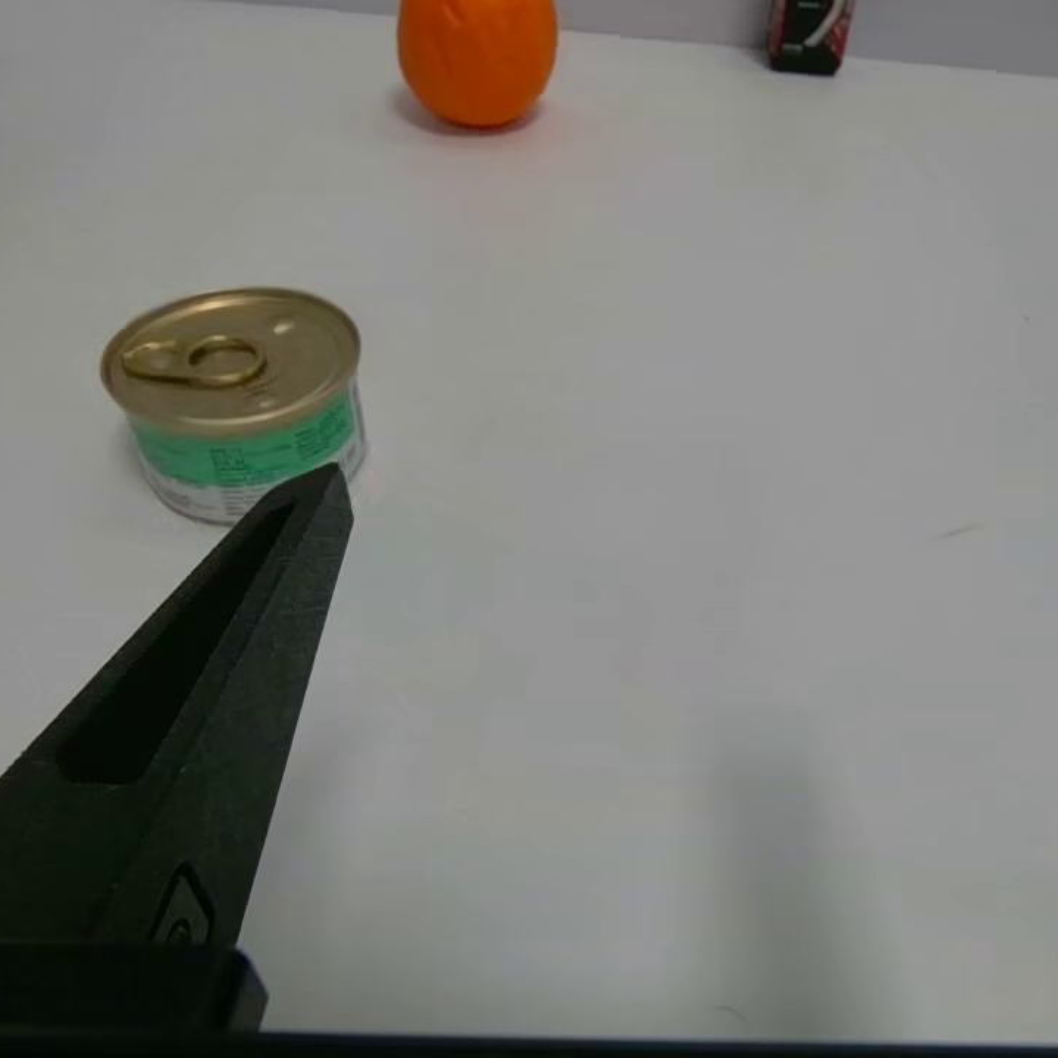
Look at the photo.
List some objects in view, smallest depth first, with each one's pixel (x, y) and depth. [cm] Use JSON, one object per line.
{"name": "green tin can", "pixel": [225, 398], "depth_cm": 24.3}
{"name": "orange fruit", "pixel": [472, 63], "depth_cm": 42.1}

